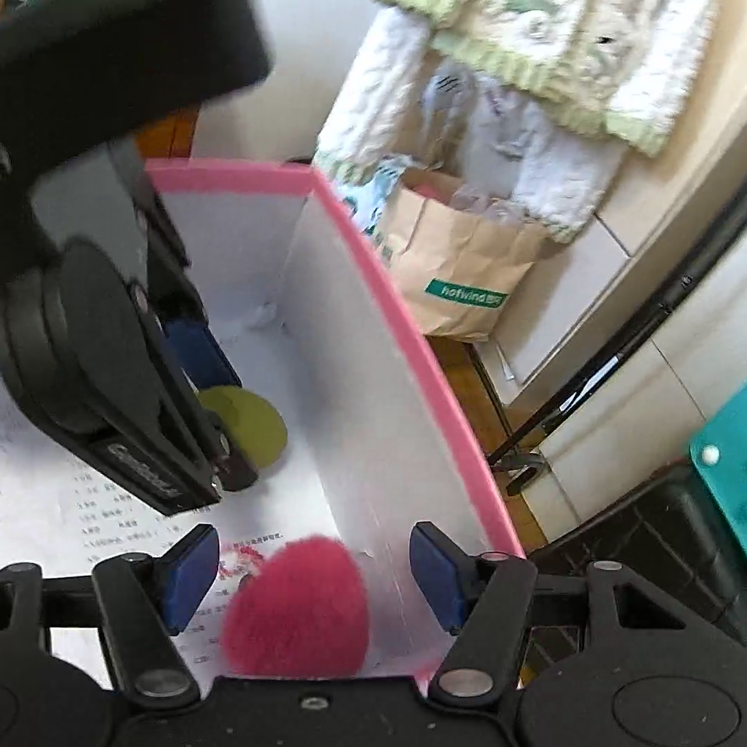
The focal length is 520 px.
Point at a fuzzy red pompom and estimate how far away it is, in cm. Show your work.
Pixel: (297, 607)
Endpoints: (226, 607), (368, 607)
Size in pixels = 368 - 226 = 142 px
True size: about 6.0 cm
Distance from the camera = focal length * true size / size in pixels = 520 * 6.0 / 142 = 22.0 cm
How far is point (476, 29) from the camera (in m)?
0.540
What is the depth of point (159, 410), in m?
0.131
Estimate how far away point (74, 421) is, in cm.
10.1
